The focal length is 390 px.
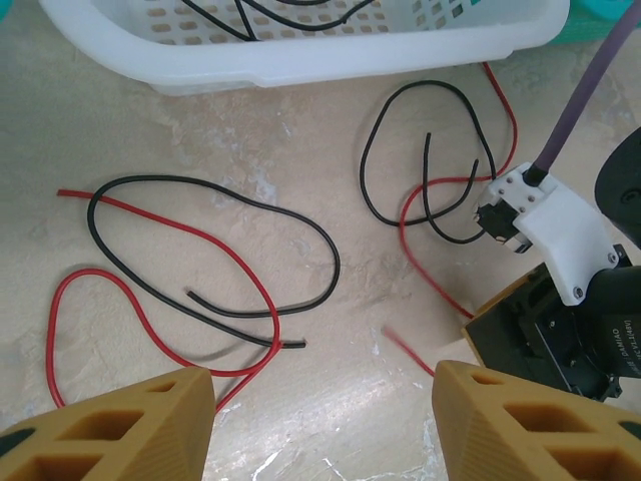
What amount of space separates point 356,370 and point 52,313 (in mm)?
180

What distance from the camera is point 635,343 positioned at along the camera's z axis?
0.18m

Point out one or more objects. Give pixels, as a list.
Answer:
- red cable (240, 260)

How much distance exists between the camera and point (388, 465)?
0.26 metres

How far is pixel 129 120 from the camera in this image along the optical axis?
222 mm

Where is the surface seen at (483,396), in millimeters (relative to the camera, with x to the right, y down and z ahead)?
(31, 29, 72)

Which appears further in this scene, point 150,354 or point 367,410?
point 367,410

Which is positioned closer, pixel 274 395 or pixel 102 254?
pixel 102 254

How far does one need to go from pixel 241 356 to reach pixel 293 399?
44 millimetres

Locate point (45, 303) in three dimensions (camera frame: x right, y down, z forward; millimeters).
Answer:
(-139, 33, 198)

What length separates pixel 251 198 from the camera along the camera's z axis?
246 mm

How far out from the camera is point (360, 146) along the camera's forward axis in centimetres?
28.1

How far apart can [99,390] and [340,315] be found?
0.475 feet

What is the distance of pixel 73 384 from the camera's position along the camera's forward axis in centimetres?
19.9

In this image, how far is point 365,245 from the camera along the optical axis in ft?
0.90

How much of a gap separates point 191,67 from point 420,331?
230 millimetres

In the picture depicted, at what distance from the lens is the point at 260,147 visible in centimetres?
25.1
